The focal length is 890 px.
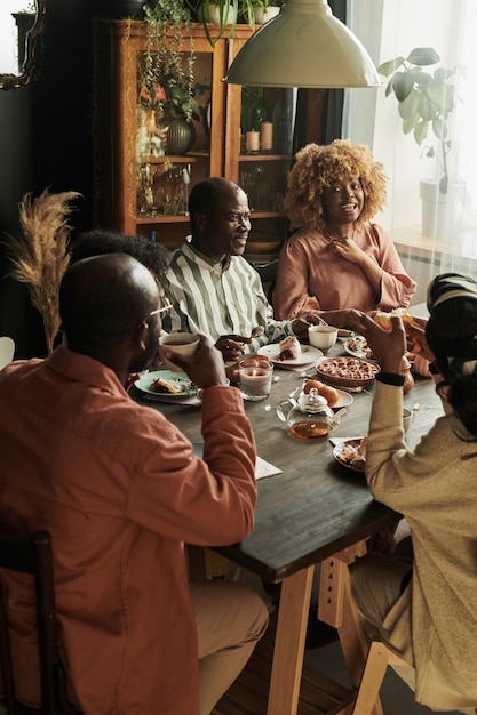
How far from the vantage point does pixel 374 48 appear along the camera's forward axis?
4.14 meters

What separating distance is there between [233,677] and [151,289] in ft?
2.84

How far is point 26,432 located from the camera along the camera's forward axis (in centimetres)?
157

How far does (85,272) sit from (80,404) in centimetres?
25

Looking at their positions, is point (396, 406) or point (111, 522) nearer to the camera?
point (111, 522)

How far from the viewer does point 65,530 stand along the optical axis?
1520 mm

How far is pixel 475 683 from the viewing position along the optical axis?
1.74 meters

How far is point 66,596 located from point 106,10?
299 centimetres

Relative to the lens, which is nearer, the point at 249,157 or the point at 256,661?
the point at 256,661

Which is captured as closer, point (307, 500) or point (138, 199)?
point (307, 500)

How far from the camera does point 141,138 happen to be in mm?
3928

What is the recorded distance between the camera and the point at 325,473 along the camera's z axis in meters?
2.00

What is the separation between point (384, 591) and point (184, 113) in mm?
2726

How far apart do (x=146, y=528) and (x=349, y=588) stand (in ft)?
2.75

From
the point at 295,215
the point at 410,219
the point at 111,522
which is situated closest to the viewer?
the point at 111,522

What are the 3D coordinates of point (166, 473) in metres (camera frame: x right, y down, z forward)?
(-0.12, 0.20, 1.54)

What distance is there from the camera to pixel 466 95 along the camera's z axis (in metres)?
3.80

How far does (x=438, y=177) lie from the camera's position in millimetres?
3994

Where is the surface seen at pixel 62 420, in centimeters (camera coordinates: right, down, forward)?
(-30, 11, 154)

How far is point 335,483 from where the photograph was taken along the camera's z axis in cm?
195

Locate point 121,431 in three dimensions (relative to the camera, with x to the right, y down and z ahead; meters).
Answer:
(-0.20, 0.13, 1.53)

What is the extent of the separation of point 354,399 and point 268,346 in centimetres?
44

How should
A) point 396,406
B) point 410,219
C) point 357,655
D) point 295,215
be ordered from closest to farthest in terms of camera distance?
point 396,406
point 357,655
point 295,215
point 410,219
